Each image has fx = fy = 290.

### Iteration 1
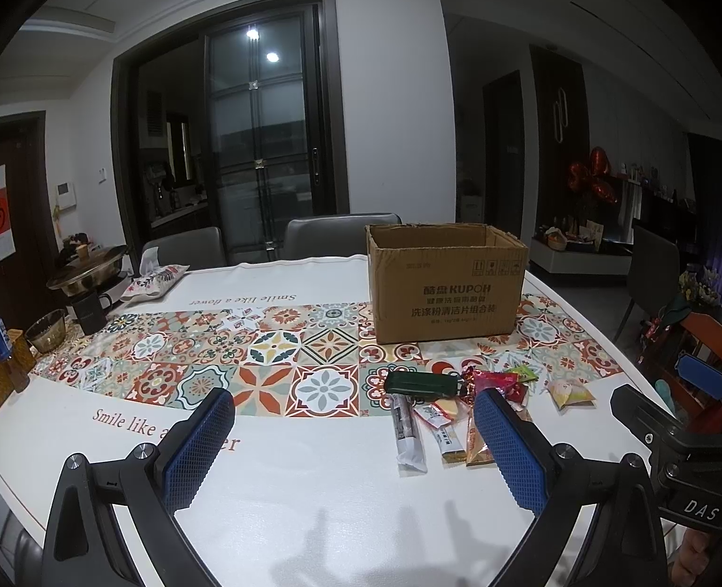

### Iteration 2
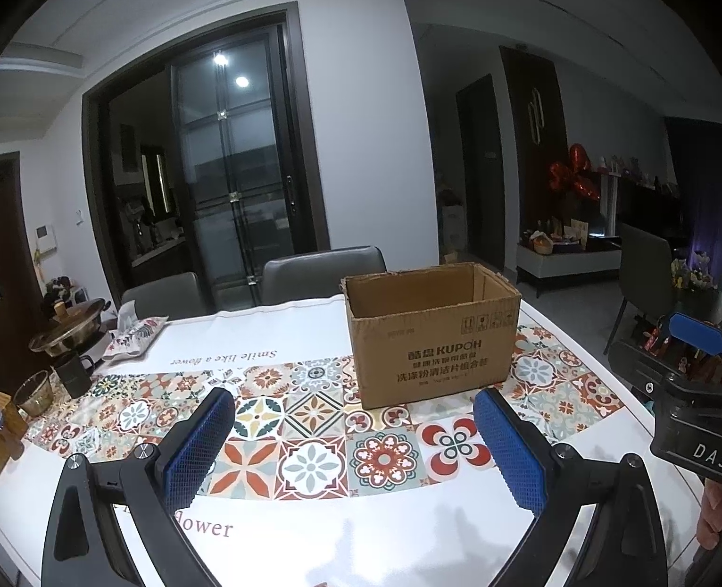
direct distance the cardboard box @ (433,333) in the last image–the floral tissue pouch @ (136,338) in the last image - 72.5 cm.
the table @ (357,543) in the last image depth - 21.0 cm.
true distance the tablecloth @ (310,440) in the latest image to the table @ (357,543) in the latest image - 16.3 cm.
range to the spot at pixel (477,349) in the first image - 41.2 cm.
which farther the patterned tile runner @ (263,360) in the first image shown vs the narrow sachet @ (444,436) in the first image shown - The patterned tile runner.
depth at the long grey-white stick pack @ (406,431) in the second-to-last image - 27.0 cm.
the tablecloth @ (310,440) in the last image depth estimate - 35.0 cm.
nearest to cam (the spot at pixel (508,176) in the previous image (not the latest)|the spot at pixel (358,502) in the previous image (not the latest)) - The spot at pixel (358,502) in the previous image (not the latest).
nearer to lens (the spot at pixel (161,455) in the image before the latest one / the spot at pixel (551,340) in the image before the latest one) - The spot at pixel (161,455) in the image before the latest one.
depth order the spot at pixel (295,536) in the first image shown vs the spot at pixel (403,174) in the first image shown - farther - The spot at pixel (403,174) in the first image shown.
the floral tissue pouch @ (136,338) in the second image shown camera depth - 59.2 cm.
